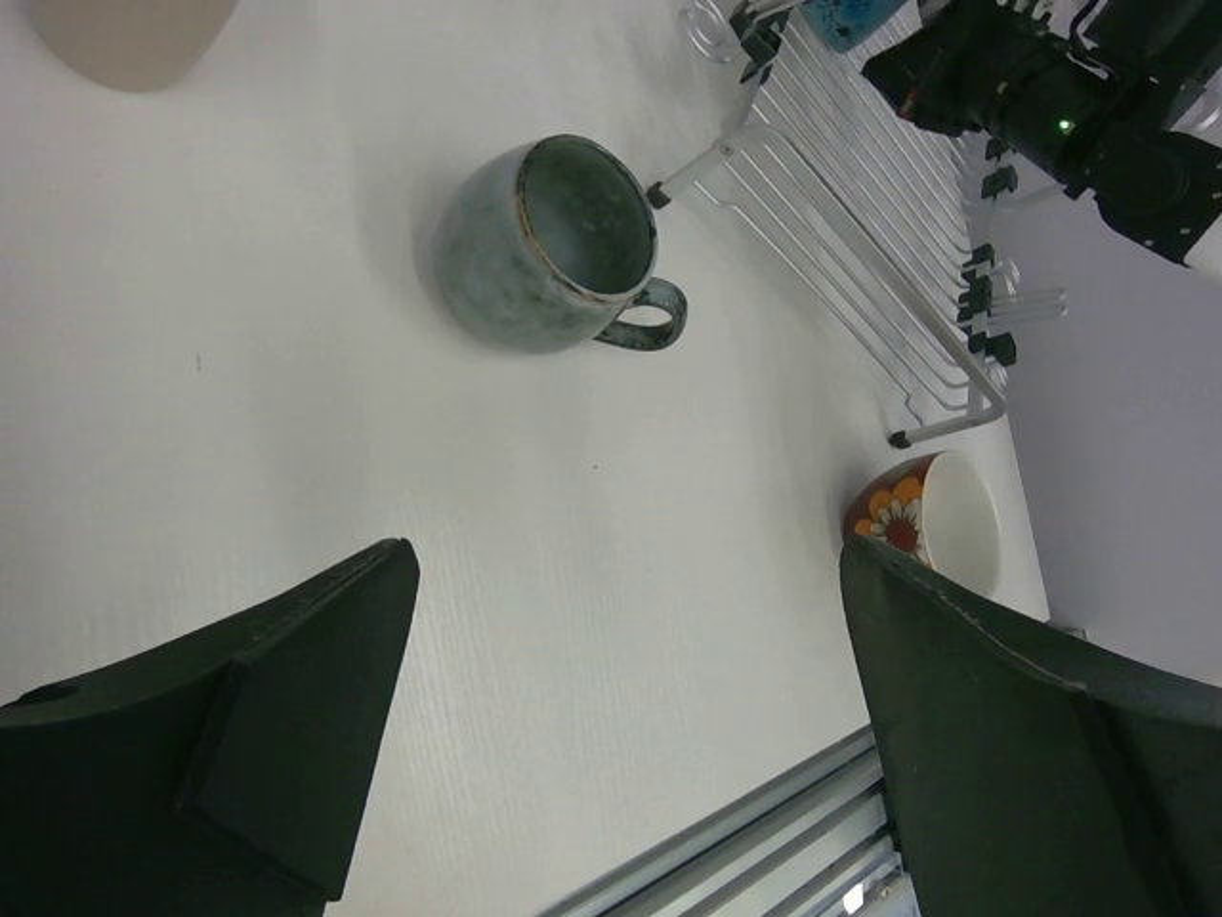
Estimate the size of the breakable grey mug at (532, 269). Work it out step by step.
Physical size ≈ 10.5 cm
Endpoints: (450, 301), (653, 224)
Apparent size = √((653 − 450)² + (301 − 224)²) = 217 px
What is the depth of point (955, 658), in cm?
9.5
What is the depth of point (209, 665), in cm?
8.4
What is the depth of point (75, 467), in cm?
27.2
